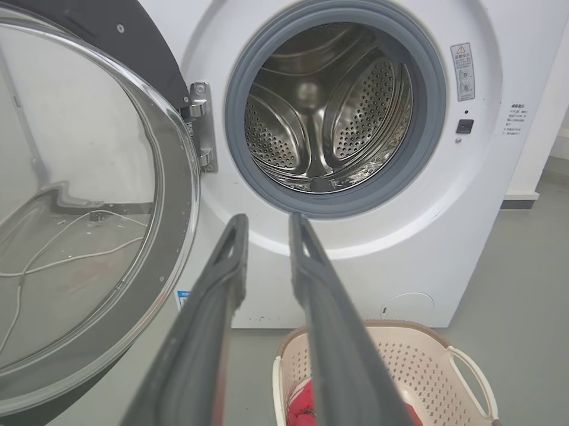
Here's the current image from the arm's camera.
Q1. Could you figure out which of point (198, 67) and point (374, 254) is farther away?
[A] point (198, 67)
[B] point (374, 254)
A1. [B] point (374, 254)

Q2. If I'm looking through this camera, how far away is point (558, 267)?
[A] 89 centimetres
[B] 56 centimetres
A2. [A] 89 centimetres

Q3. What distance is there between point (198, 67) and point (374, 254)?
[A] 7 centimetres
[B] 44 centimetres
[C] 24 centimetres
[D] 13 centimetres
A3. [B] 44 centimetres

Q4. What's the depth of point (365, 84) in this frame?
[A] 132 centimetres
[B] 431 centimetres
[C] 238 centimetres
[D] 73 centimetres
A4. [D] 73 centimetres

